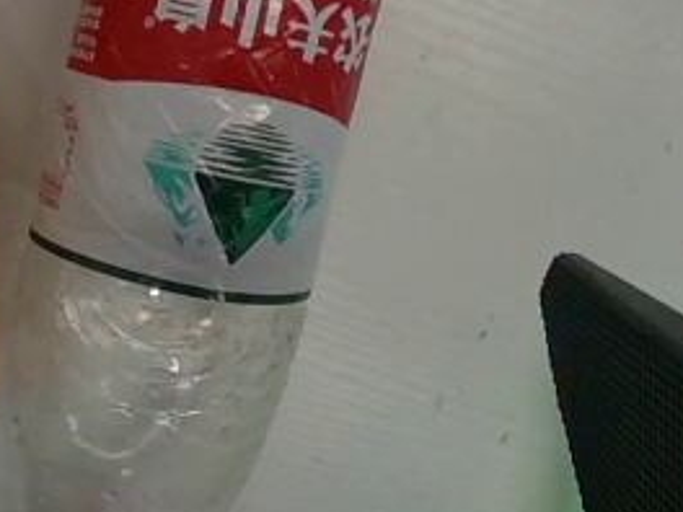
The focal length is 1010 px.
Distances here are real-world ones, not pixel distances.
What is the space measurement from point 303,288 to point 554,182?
100 millimetres

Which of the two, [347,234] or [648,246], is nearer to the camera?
[347,234]

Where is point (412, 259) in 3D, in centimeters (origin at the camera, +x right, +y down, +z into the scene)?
(1.9, 0.1, 27.4)

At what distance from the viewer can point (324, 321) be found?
0.888 ft

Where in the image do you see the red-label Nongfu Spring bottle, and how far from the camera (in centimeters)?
(228, 55), 18.6 centimeters

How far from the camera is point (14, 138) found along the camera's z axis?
9.28 inches

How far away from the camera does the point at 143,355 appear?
0.19 metres

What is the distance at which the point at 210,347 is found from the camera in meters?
0.20

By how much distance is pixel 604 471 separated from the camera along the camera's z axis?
126 millimetres

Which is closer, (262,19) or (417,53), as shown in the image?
(262,19)

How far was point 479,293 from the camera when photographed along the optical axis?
0.28 m

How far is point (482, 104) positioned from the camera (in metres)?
0.27

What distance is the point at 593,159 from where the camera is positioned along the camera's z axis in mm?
284

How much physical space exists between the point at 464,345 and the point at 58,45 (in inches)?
5.32

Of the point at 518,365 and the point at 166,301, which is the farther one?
the point at 518,365

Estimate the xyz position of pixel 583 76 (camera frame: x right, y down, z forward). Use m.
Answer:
(0.066, -0.050, 0.277)

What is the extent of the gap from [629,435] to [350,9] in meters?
0.11

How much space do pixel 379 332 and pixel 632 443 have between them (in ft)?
0.53
